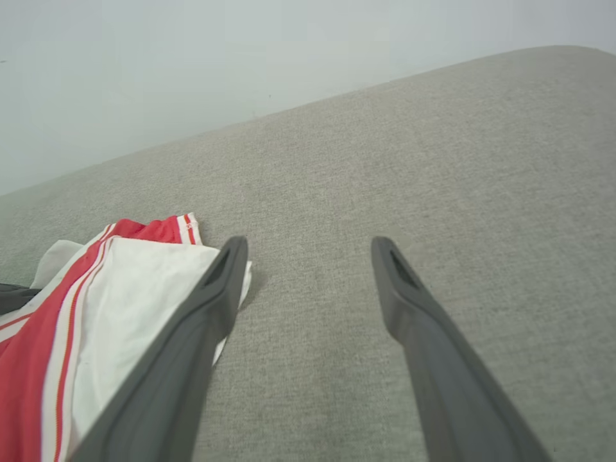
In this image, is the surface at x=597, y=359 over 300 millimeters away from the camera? no
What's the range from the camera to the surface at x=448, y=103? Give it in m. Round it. 0.30 meters
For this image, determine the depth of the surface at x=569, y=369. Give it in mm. 131 millimeters
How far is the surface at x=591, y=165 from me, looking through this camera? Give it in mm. 203 millimeters
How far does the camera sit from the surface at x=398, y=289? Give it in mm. 84 millimeters
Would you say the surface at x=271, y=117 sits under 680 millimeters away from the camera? yes
